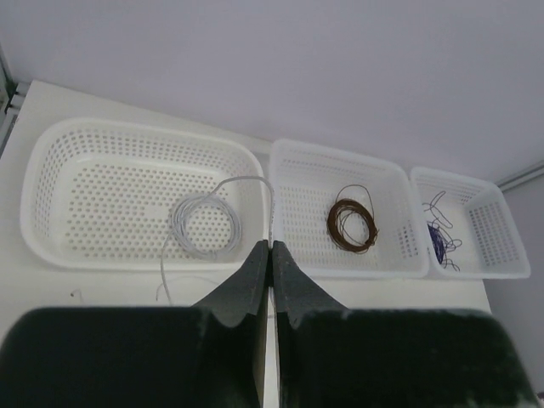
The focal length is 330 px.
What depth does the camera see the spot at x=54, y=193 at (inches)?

About 20.9 in from the camera.

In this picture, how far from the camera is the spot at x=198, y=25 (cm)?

I'd say 49.1 cm.

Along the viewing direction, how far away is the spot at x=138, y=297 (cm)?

It's 53.5 cm away.

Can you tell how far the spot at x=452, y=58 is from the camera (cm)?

Estimated at 53.5 cm.

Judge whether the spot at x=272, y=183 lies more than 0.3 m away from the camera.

yes

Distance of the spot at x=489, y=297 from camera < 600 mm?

no

